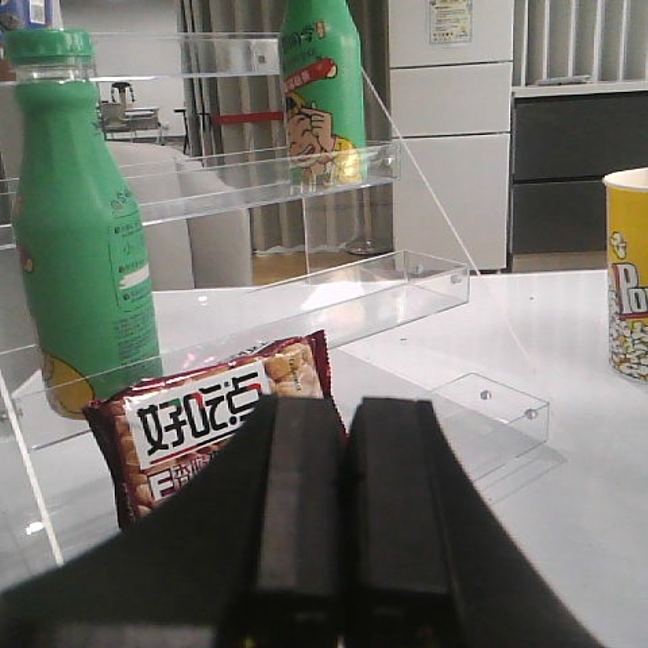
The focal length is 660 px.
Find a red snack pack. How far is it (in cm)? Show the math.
Location: (161, 428)
Edge pixels: (108, 464), (328, 372)
Apparent size = sqrt((328 - 108)**2 + (464 - 372)**2) = 238 px
True size ~ 13.3 cm
Depth = focal length * true size / apparent size = 660 * 13.3 / 238 = 36.9 cm
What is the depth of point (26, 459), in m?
0.322
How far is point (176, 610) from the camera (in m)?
0.062
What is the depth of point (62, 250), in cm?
34.1
